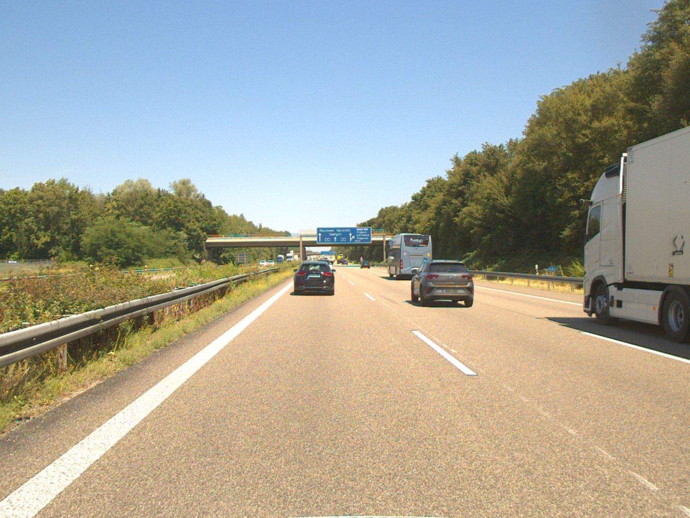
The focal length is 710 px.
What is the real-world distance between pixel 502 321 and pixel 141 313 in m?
9.66

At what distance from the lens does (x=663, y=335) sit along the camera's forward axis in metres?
15.1

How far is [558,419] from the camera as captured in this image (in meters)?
7.01

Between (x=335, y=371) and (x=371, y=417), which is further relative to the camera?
(x=335, y=371)

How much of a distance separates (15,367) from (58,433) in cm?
144

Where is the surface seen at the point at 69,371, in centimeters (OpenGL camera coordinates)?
(-347, -135, -888)

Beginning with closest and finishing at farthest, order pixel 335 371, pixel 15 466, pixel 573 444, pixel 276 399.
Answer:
pixel 15 466 < pixel 573 444 < pixel 276 399 < pixel 335 371

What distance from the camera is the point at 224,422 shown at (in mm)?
6709

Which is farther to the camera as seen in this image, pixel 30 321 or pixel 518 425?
pixel 30 321

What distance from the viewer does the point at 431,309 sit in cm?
2261

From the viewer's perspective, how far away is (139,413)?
700 centimetres

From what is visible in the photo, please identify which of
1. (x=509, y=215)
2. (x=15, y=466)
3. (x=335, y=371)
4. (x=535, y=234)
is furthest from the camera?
(x=509, y=215)

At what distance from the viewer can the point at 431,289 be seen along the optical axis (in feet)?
73.9

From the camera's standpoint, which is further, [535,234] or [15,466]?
[535,234]

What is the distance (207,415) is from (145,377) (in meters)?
2.49

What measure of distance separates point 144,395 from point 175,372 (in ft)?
5.02

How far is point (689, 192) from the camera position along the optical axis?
1353 centimetres

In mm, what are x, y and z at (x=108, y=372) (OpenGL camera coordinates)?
(-3096, -1413, -9230)

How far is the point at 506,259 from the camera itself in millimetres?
66509

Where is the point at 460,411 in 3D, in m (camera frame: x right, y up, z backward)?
(1.20, -1.50, -7.33)

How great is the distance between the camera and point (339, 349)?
40.0 feet

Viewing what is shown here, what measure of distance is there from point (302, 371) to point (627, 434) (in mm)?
4595

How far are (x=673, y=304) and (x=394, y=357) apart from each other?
6491mm
